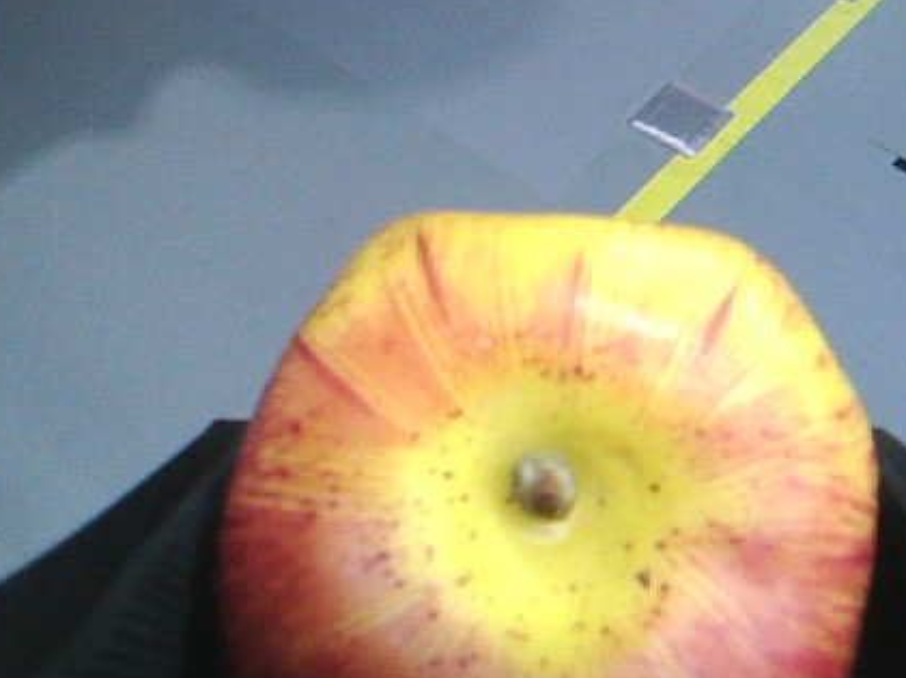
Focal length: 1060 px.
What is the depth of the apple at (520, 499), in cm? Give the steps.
Physical size ≈ 6.4 cm
Edges: (229, 499), (874, 499)
Apparent size = 874 - 229 = 645 px
Distance = focal length * physical size / apparent size = 1060 * 6.4 / 645 = 10.5 cm
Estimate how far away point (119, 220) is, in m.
1.509
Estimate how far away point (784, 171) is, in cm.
152.8
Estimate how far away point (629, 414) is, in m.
0.104
